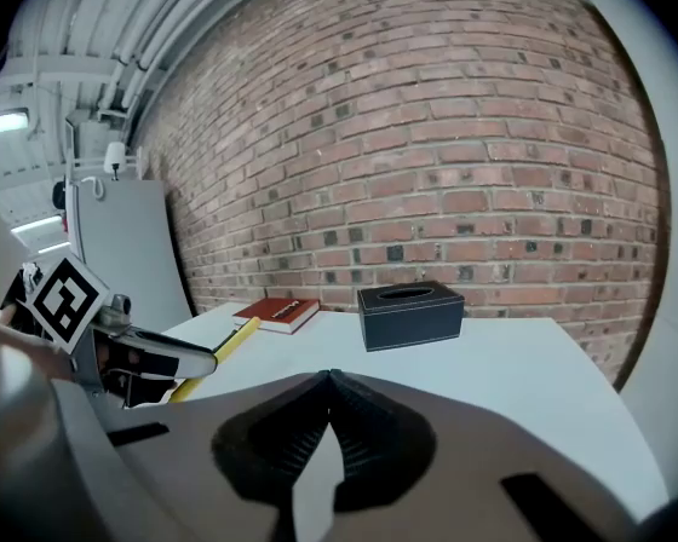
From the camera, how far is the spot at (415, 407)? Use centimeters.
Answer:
6 centimeters.
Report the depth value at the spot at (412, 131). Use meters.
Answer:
0.36 meters.
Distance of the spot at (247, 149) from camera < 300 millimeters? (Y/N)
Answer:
N.
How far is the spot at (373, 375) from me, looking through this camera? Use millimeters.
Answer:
280 millimeters.
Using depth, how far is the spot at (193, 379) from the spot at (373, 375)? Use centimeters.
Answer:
26 centimeters.
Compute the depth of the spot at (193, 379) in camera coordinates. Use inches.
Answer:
6 inches.
